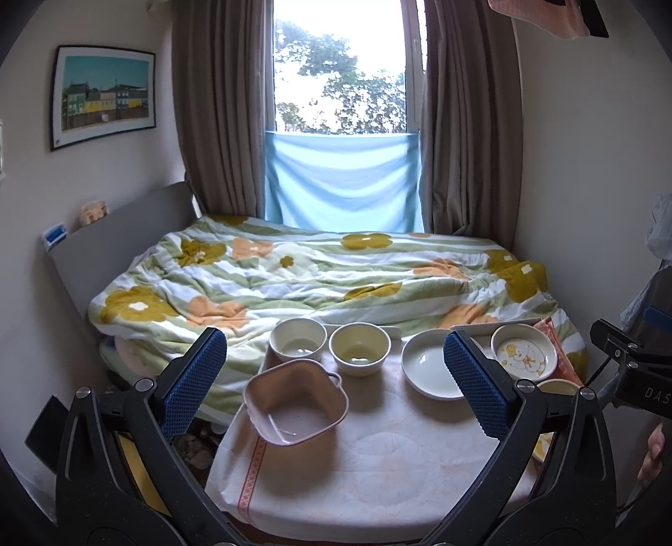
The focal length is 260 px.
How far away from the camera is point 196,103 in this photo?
4.036 ft

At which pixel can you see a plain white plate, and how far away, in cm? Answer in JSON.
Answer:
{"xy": [433, 366], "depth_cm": 46.1}

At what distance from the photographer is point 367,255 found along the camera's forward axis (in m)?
1.237

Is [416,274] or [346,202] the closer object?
[416,274]

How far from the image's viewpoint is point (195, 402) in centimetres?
7.8

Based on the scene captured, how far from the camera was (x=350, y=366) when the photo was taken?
42.3 centimetres

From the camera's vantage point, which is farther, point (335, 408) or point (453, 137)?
point (453, 137)

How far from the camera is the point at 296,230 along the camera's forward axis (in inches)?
62.88

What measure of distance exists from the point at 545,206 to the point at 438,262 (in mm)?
703

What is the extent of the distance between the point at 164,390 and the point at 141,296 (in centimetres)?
100.6

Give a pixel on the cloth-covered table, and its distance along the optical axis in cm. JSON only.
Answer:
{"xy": [378, 462], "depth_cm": 29.5}

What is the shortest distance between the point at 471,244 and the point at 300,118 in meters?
1.289

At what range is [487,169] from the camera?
1266 millimetres

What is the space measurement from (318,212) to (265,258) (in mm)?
617

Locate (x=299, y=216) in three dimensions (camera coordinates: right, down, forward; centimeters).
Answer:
(-24.6, -27.3, 172.2)

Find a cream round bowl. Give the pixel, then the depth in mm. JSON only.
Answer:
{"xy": [360, 347], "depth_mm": 502}

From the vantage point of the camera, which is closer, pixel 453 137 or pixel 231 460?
pixel 231 460

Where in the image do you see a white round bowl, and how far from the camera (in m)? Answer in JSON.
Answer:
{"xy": [297, 338], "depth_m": 0.534}

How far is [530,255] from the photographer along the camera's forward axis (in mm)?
1179

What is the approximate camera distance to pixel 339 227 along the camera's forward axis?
171.0 centimetres

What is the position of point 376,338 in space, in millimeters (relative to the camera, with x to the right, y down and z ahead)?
(81, 162, 493)
